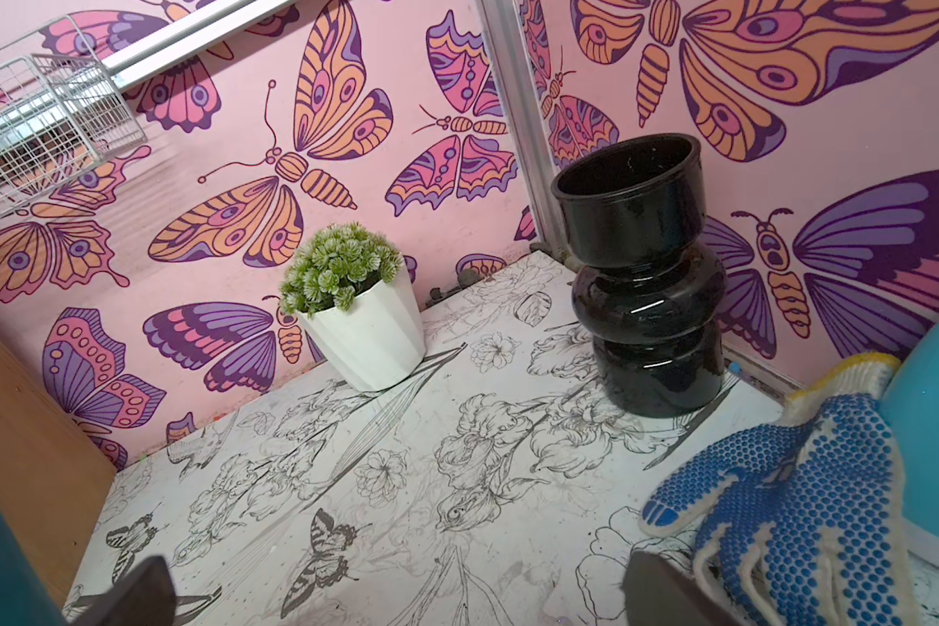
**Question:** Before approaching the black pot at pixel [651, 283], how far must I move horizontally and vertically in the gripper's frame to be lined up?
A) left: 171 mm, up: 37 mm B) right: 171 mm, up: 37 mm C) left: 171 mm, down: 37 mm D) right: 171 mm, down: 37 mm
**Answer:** D

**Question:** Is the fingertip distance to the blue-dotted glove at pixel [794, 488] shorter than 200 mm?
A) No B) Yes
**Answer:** A

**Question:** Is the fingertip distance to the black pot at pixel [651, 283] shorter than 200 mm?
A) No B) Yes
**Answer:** A

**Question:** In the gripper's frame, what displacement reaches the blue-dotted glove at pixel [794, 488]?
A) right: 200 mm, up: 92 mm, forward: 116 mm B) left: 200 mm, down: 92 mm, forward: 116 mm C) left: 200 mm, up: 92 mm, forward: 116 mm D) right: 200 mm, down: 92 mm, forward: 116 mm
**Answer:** D

